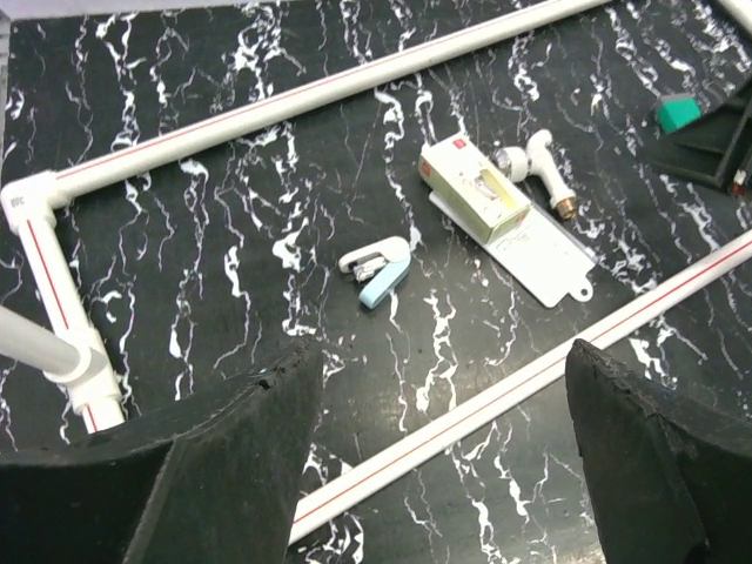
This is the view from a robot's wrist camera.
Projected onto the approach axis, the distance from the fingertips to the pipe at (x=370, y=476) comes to 60 millimeters.
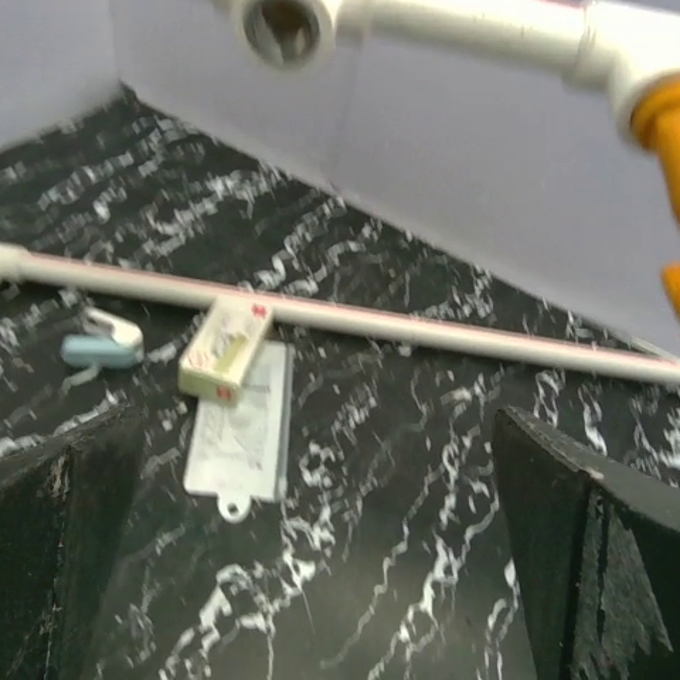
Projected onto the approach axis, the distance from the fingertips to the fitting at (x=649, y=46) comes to 158 millimeters.
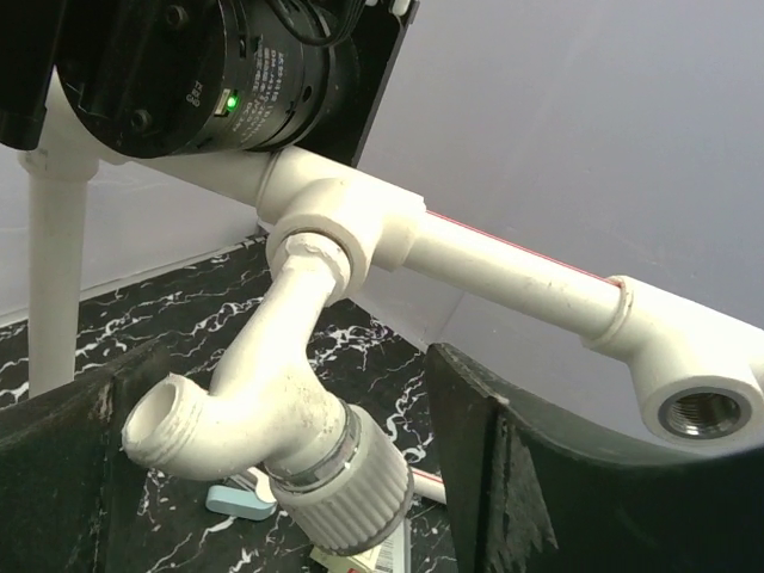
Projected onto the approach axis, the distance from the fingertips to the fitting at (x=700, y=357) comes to 15 millimeters.
